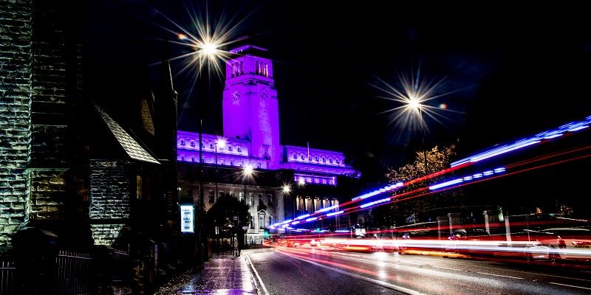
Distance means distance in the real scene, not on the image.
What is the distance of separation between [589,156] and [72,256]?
22379mm

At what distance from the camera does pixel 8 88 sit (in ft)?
47.8

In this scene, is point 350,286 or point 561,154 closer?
point 350,286

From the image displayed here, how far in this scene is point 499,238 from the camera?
84.5 ft

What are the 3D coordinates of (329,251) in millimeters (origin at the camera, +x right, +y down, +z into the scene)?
(3313, 10230, 50375)

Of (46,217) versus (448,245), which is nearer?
(46,217)

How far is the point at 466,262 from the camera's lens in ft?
79.9

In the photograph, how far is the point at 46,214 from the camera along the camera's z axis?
13547 mm

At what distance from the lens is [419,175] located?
161ft

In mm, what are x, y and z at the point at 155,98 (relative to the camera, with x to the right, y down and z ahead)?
(-10588, -3715, 38656)

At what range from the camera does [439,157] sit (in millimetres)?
47312

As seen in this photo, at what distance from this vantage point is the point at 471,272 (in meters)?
17.9

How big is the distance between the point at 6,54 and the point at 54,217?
5.02m

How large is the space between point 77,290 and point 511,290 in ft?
34.9

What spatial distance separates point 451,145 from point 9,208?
3904cm

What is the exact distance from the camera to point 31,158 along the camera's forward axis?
1359 cm

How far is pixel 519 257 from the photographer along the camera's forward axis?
2284cm

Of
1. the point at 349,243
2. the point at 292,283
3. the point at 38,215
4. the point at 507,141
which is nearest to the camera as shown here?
the point at 38,215

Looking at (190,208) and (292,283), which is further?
(190,208)

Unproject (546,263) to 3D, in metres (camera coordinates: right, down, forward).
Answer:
(10.07, 4.67, 20.53)

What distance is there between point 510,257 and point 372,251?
63.8 feet

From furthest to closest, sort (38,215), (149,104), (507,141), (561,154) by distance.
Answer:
1. (149,104)
2. (507,141)
3. (561,154)
4. (38,215)

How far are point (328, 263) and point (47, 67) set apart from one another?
1804cm
